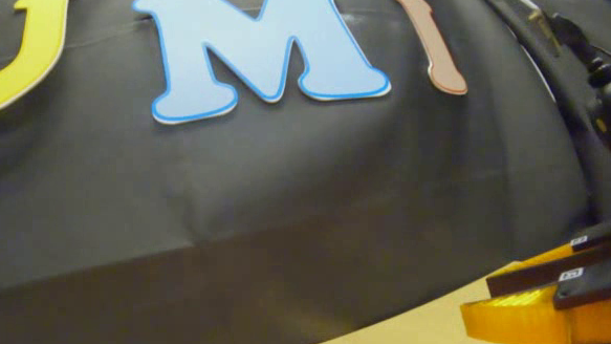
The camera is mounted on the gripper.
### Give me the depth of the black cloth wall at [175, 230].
39.1 cm

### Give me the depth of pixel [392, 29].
59.2 cm

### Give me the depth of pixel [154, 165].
41.7 cm

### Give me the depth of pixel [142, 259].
36.3 cm

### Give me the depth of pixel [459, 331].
35.6 cm

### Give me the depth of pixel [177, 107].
45.3 cm

